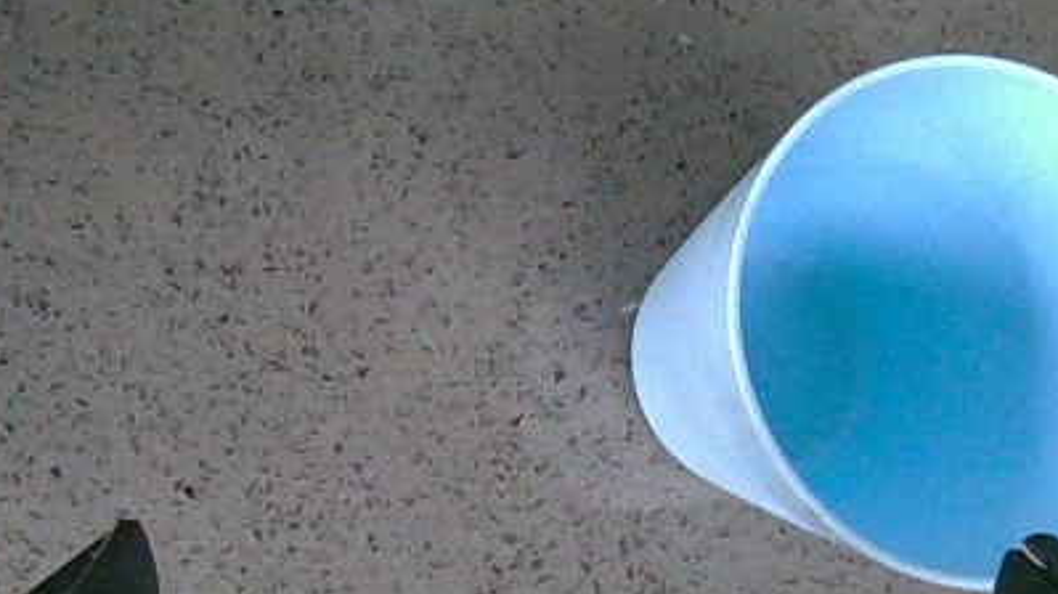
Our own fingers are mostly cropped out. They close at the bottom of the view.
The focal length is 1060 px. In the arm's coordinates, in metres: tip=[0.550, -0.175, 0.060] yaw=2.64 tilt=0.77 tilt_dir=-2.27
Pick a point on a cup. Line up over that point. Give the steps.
Cup: pixel (1032, 383)
Where the gripper would land: (397, 578)
Offset right in the image ≈ 0.098 m
Offset up in the image ≈ 0.033 m
Image right, in the arm's axes = (cos(yaw), sin(yaw)) = (cos(2.64), sin(2.64)) = (-0.877, 0.481)
Image up, in the arm's axes = (-sin(yaw), cos(yaw)) = (-0.481, -0.877)
Move = offset right * image right + offset up * image up = 0.098 * (-0.877, 0.481) + 0.033 * (-0.481, -0.877) = (-0.102, 0.018) m
Goal = tip + move = (0.550, -0.175) + (-0.102, 0.018) = (0.448, -0.157) m
Distance to move = sqrt((-0.102)^2 + 0.018^2) = 0.104 m
Lined up already (within 0.02 m)? 0.104 >= 0.02, so no
